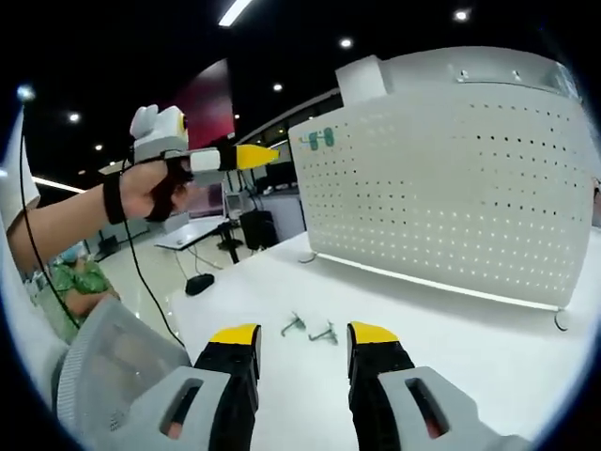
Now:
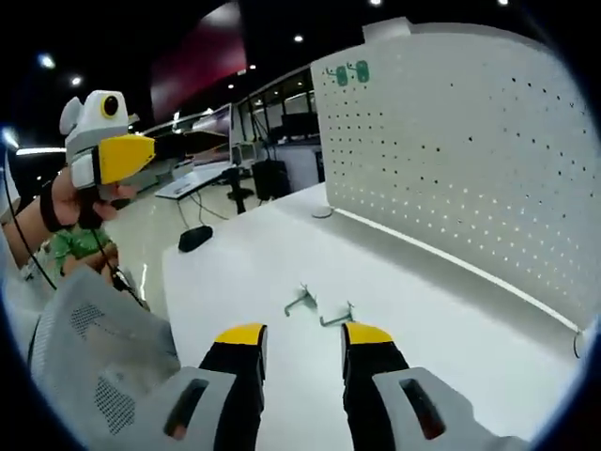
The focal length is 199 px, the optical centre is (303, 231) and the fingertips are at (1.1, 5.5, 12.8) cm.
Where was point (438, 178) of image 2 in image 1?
[410, 219]
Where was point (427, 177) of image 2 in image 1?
[400, 219]
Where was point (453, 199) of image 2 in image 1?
[425, 234]
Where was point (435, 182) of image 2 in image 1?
[407, 223]
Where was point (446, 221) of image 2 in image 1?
[417, 252]
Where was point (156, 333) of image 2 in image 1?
[175, 358]
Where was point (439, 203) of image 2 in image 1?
[412, 239]
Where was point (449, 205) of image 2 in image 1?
[422, 239]
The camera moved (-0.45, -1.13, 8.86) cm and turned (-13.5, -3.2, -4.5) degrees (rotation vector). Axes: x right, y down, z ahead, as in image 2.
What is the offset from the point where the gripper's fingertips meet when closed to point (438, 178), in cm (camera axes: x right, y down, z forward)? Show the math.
Same point in image 1: (410, 219)
Lens distortion: too large to triangulate
Estimated depth: about 24.8 cm
Right of the camera: about 20.8 cm
Down from the camera: about -8.2 cm
From the fingertips = (right, down, depth) - fingertips = (20.8, -8.2, 24.8) - (1.1, 5.5, 12.8) = (19.7, -13.7, 12.0) cm
Between the fingers? no
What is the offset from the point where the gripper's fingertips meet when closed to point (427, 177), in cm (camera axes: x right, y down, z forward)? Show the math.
Same point in image 1: (400, 219)
Lens distortion: too large to triangulate
Estimated depth: about 26.2 cm
Right of the camera: about 19.7 cm
Down from the camera: about -8.7 cm
From the fingertips = (right, down, depth) - fingertips = (19.7, -8.7, 26.2) - (1.1, 5.5, 12.8) = (18.6, -14.2, 13.4) cm
Between the fingers? no
